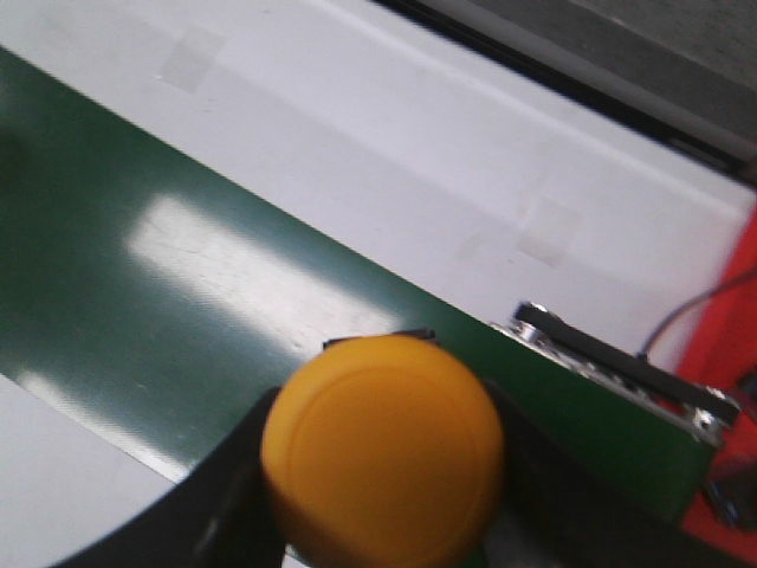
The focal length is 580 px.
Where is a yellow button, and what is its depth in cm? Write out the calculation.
Position in the image: (382, 450)
Edges: (261, 452), (503, 452)
Apparent span = 503 − 261 = 242 px
Real span ≈ 3.5 cm
Distance = focal length × real span / apparent span = 580 × 3.5 / 242 = 8.4 cm
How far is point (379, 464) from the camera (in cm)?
8.3
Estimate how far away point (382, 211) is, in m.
0.39
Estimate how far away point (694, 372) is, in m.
0.34
